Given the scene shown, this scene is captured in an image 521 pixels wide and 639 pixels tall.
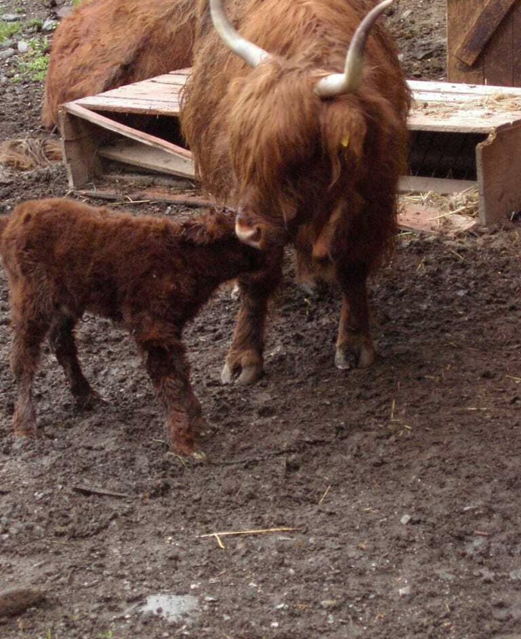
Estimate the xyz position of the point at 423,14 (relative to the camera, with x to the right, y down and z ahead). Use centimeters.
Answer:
(163, -304, 1077)

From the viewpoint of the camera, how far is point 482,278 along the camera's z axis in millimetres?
5789

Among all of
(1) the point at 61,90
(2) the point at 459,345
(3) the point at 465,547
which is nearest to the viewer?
(3) the point at 465,547

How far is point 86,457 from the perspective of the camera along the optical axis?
13.7 feet

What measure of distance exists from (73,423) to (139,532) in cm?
95

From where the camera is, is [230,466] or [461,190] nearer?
[230,466]

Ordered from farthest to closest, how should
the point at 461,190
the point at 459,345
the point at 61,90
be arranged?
the point at 61,90
the point at 461,190
the point at 459,345

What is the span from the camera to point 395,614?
3199 mm

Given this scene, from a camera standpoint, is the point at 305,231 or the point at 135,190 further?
the point at 135,190

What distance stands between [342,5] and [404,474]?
6.60ft

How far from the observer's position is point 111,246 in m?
4.14

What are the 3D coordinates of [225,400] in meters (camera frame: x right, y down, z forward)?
(-0.16, 0.35, 4.75)

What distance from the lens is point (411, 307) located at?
5590 millimetres

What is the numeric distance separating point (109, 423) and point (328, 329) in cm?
145

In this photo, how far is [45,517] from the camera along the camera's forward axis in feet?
12.4

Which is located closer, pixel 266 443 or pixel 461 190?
pixel 266 443

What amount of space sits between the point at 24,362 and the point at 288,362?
135 centimetres

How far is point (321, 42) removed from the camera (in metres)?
4.17

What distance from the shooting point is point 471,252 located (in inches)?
239

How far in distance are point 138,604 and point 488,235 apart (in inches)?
143

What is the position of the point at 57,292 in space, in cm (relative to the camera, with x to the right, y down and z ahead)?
(-79, -10, 421)

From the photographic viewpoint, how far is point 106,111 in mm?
7547

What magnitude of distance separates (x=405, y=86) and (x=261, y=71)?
124 cm
